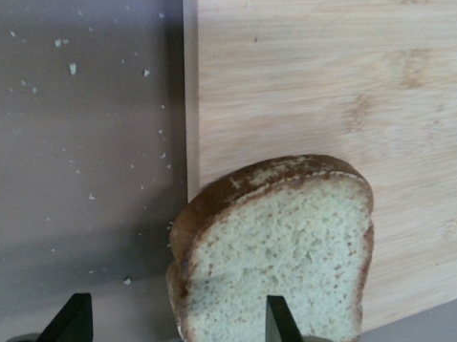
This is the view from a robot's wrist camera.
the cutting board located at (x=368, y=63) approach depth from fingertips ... 1.2 cm
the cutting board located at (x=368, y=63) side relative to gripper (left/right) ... right
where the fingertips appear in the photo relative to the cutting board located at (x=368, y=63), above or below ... below
